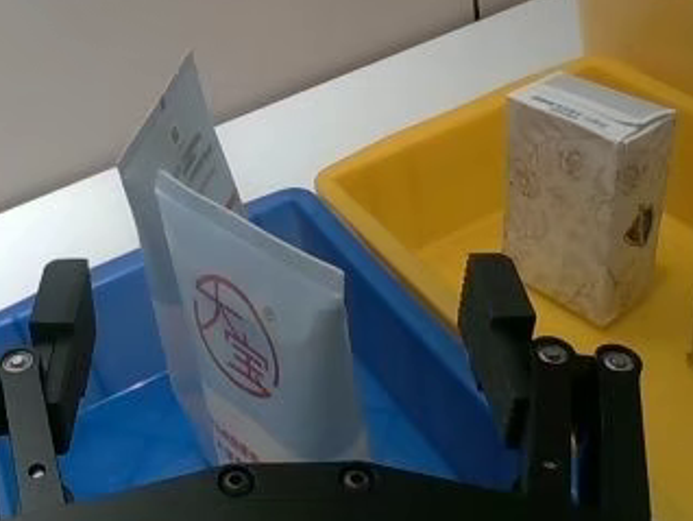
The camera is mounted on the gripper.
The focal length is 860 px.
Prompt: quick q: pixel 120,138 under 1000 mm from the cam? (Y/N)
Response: Y

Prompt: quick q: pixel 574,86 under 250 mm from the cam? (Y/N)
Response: N

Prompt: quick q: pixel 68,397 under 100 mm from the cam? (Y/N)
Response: N

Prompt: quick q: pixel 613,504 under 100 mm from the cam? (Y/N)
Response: N

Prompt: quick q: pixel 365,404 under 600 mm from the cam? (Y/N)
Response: Y

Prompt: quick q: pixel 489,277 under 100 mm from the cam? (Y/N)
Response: N

